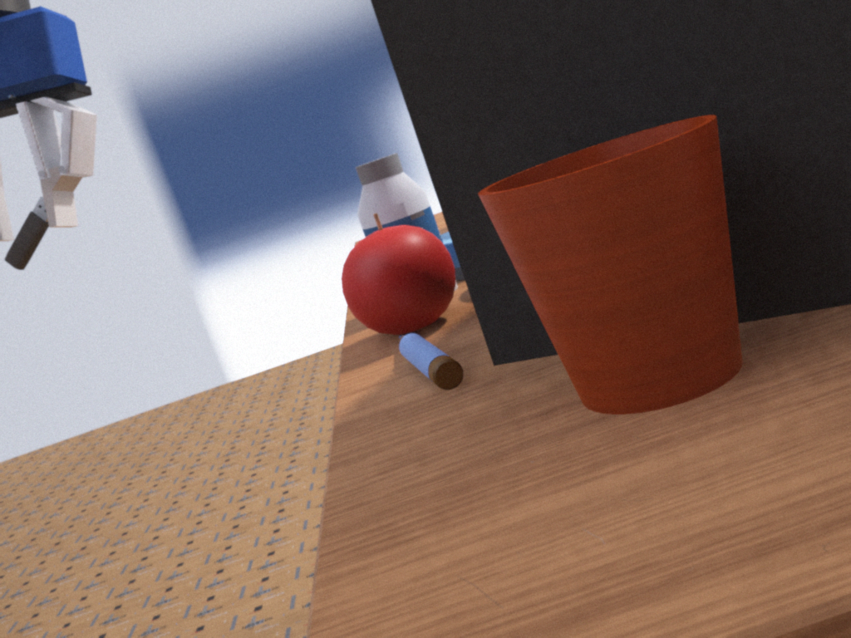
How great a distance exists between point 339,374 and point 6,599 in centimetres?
290.8

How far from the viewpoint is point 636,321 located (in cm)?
27.1

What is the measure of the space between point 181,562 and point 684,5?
2.67 meters

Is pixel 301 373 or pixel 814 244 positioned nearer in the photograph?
pixel 814 244

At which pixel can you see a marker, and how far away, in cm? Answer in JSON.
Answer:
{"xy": [431, 361], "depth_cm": 38.6}

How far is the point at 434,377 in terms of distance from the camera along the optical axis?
1.238 ft

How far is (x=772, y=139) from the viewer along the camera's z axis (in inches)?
12.18

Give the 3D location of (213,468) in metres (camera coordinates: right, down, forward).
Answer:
(-0.860, 0.604, 3.563)

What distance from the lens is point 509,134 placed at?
0.35 metres

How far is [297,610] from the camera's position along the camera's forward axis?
7.040 feet

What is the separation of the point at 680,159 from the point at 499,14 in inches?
4.61

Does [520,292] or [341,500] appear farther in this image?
[520,292]

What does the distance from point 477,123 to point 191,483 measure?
3326 mm

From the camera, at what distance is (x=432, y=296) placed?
1.623 feet

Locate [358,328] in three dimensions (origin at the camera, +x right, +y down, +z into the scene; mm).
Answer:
(-45, 6, 588)

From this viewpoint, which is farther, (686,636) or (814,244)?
(814,244)

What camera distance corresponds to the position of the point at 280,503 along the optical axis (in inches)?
114.24

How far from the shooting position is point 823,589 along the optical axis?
169 millimetres
